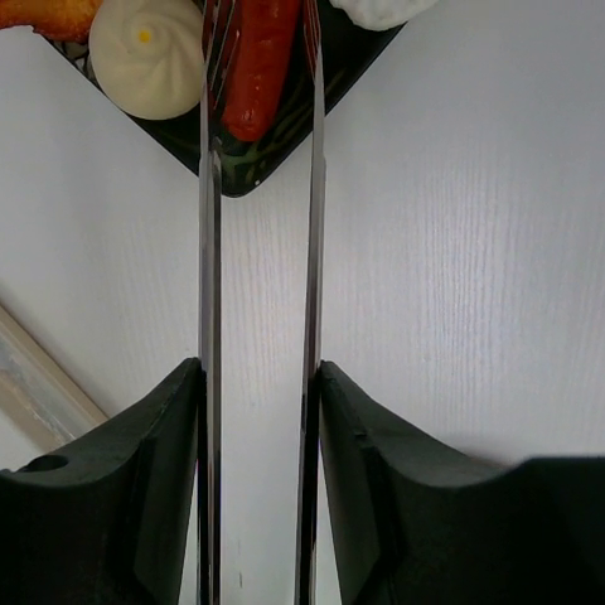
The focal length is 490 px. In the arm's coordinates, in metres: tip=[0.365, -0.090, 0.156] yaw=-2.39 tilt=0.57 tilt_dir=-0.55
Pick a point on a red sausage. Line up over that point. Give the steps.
Red sausage: at (257, 76)
Where the gripper would land: (308, 266)
Offset right in the image: about -0.022 m
Offset up in the image: about 0.096 m
Image right, in the arm's axes = (cos(yaw), sin(yaw)) = (cos(-2.39), sin(-2.39)) = (-0.731, -0.683)
Image up, in the arm's axes = (-sin(yaw), cos(yaw)) = (0.683, -0.731)
Move = offset right * image right + offset up * image up = -0.022 * (-0.731, -0.683) + 0.096 * (0.683, -0.731) = (0.082, -0.055) m
Target = tip + move = (0.365, -0.090) + (0.082, -0.055) = (0.447, -0.145) m
Length of the move = sqrt(0.082^2 + (-0.055)^2) = 0.099 m
Lined up already (within 0.02 m)? 0.099 >= 0.02, so no
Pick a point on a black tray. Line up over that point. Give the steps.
Black tray: at (352, 47)
Where the gripper would land: (308, 266)
Offset right in the image: about 0.019 m
Offset up in the image: about 0.110 m
Image right, in the arm's axes = (cos(yaw), sin(yaw)) = (cos(-2.39), sin(-2.39)) = (-0.731, -0.683)
Image up, in the arm's axes = (-sin(yaw), cos(yaw)) = (0.683, -0.731)
Move = offset right * image right + offset up * image up = 0.019 * (-0.731, -0.683) + 0.110 * (0.683, -0.731) = (0.061, -0.093) m
Target = tip + move = (0.365, -0.090) + (0.061, -0.093) = (0.426, -0.183) m
Length of the move = sqrt(0.061^2 + (-0.093)^2) = 0.111 m
Lined up already (within 0.02 m)? 0.111 >= 0.02, so no
